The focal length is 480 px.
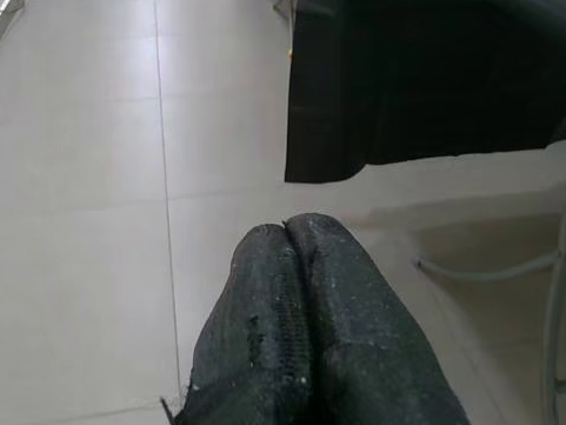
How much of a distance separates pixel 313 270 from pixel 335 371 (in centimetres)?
1.8

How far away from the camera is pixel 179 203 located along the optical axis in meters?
1.192

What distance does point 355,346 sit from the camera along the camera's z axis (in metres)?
0.064

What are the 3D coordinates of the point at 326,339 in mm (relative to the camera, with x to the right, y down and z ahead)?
(6, 17, 66)

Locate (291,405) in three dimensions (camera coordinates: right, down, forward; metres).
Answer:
(0.001, 0.024, 0.061)

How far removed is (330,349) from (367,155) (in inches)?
39.43

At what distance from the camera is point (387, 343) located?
0.213 ft

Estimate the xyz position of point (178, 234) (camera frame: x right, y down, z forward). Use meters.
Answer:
(-0.243, 0.052, 1.114)

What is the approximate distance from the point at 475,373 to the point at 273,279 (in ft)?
3.100

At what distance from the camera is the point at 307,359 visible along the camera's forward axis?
2.51 inches

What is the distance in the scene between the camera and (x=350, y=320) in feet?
0.220

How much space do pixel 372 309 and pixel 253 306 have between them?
0.66 inches

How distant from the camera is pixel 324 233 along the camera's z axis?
85 millimetres

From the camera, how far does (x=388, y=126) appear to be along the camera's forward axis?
97.5cm

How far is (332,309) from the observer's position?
6.8 cm

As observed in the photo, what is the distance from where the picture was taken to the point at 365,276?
0.076m
